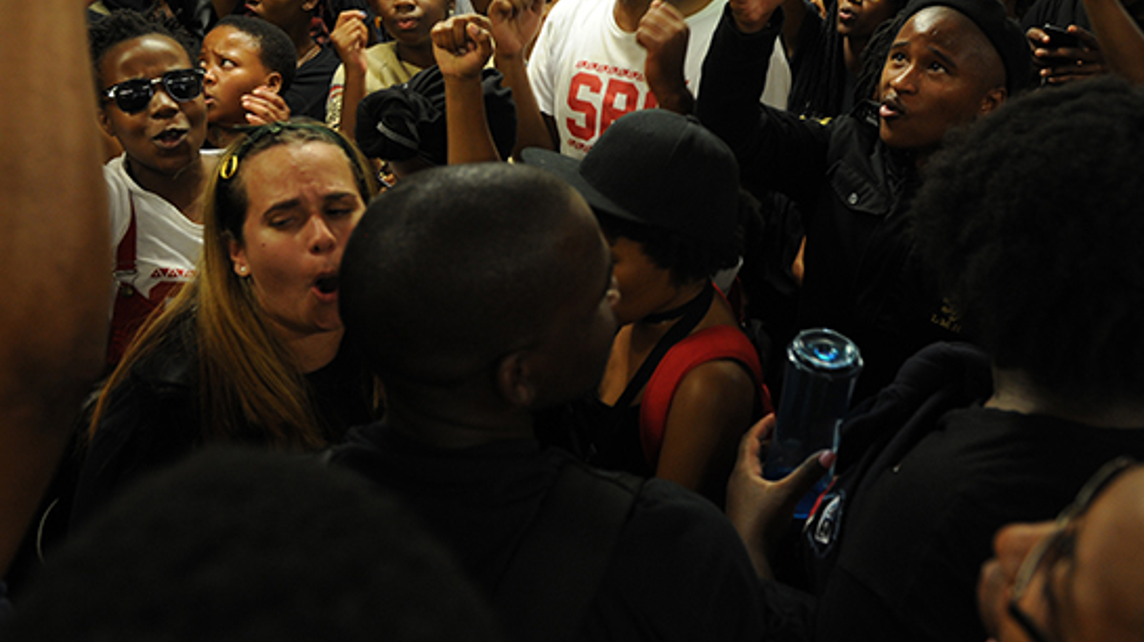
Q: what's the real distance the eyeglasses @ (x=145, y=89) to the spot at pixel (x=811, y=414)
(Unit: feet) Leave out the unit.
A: 3
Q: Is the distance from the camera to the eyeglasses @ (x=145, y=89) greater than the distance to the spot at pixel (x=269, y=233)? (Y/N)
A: Y.
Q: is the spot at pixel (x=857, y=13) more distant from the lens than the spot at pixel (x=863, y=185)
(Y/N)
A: Y.
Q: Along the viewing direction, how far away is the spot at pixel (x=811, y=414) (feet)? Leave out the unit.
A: 4
